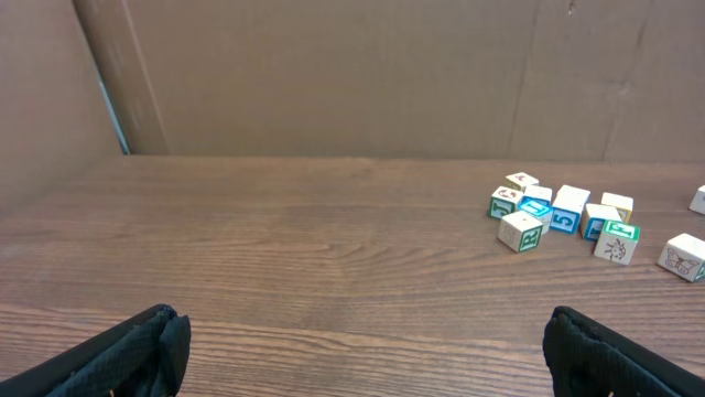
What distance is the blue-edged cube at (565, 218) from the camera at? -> I'd estimate 40.5 cm.
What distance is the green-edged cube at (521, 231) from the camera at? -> I'd estimate 37.1 cm.
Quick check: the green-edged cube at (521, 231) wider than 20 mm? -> Yes
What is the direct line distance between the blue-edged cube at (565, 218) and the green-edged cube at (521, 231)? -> Roughly 7.6 cm.
